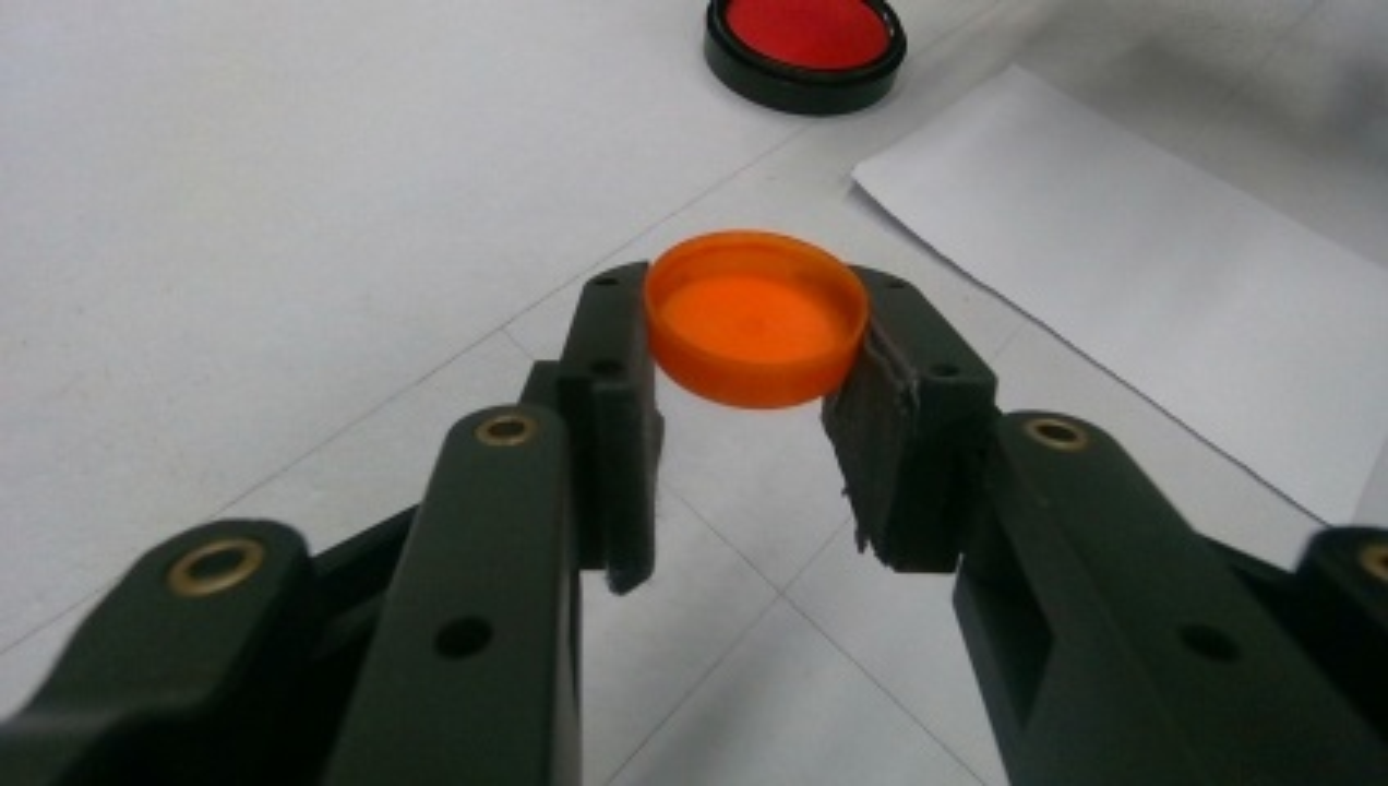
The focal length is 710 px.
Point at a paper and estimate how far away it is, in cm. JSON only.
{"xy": [1212, 302], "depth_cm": 20.0}
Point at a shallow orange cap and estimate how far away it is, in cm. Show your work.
Position in the image: (754, 299)
Opposite edges: (649, 320), (865, 320)
Apparent size = 865 - 649 = 216 px
Physical size ~ 3.1 cm
Depth = focal length * physical size / apparent size = 710 * 3.1 / 216 = 10.2 cm
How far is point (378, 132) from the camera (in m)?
0.208
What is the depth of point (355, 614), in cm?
6.9
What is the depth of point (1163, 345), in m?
0.189
